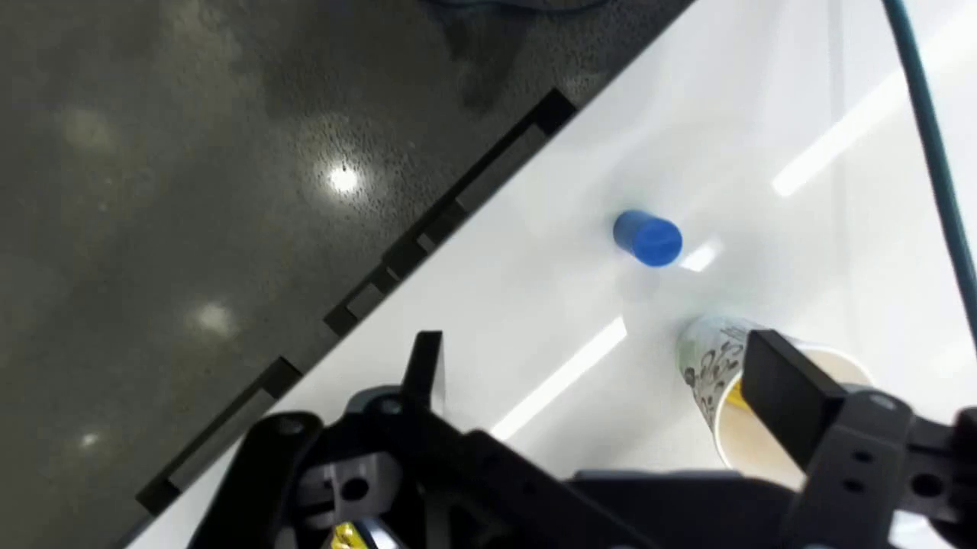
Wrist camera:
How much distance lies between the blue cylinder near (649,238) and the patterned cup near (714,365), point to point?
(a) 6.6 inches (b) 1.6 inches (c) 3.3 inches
c

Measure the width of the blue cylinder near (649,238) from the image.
1.1 inches

